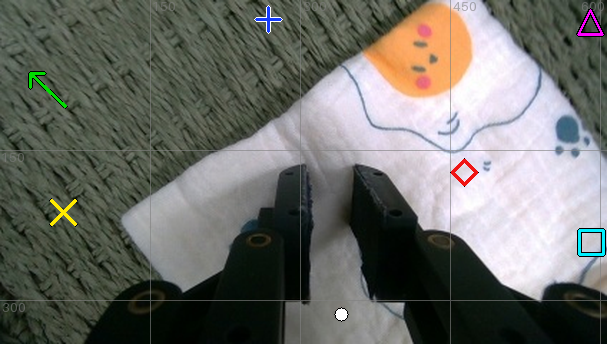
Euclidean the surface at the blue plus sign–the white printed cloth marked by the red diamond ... 0.09 m
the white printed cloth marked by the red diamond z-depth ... 0.09 m
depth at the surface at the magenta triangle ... 0.13 m
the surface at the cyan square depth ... 0.10 m
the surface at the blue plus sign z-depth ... 0.12 m
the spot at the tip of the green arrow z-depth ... 0.11 m
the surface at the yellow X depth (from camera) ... 0.11 m
